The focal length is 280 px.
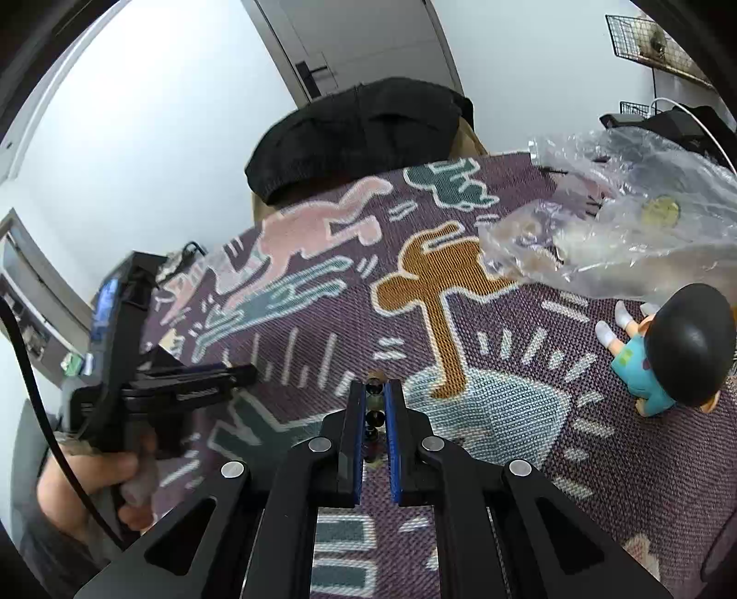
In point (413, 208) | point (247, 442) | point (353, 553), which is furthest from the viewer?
point (413, 208)

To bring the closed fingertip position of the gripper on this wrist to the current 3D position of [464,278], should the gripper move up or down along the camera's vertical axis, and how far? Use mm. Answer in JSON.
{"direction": "up", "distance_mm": 70}

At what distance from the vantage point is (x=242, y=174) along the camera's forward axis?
138.1cm

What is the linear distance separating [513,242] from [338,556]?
0.255 meters

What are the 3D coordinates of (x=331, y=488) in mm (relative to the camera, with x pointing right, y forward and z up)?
(-11, 65, -45)

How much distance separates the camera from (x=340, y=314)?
26.2cm

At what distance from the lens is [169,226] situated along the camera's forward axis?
1485 millimetres

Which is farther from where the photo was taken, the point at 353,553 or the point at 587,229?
the point at 587,229

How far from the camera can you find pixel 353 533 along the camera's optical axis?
0.138 m

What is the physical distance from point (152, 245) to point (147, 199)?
369 millimetres

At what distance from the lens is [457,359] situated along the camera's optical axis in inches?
7.57

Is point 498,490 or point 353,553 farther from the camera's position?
point 353,553

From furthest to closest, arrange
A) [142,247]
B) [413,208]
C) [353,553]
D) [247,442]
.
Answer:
[142,247] → [413,208] → [247,442] → [353,553]

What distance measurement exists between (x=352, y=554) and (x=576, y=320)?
0.222m

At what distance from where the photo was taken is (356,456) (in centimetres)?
7.6

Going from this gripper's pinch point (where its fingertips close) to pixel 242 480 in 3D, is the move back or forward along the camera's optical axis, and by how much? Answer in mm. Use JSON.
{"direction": "back", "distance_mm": 70}

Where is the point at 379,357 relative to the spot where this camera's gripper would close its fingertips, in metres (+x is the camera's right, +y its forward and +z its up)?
(0.004, 0.088, 0.005)

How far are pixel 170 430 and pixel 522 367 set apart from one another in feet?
1.071

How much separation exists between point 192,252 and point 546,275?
1959 mm

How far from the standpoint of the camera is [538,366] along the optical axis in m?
0.165

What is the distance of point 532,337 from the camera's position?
17.9cm

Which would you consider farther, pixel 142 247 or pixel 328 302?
pixel 142 247

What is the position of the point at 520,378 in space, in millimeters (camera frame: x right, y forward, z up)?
(97, 166, -40)

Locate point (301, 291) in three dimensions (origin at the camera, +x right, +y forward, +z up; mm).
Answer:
(-78, 306, 28)

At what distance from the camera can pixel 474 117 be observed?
3.987 feet

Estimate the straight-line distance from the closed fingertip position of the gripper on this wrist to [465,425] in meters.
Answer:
0.072

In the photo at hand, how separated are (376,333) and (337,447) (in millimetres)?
157
